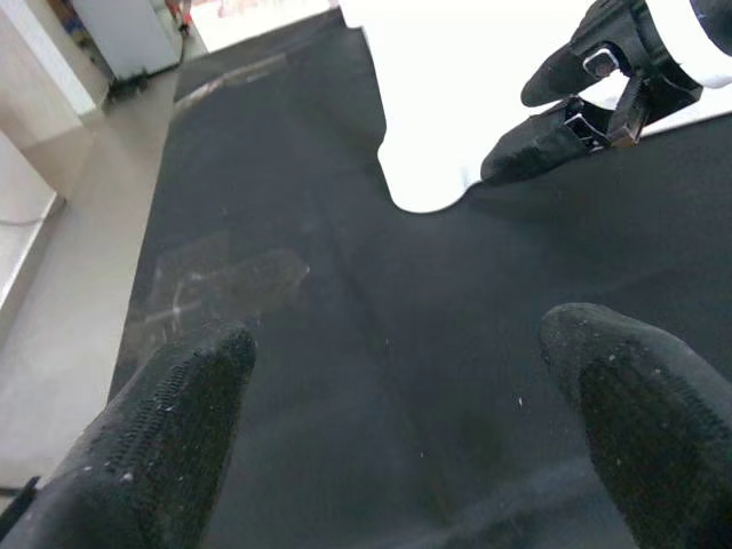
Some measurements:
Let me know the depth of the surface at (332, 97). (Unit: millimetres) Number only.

526

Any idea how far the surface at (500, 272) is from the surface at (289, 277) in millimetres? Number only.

145

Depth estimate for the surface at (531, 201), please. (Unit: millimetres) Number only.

318

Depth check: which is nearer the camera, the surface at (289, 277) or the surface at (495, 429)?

surface at (495, 429)

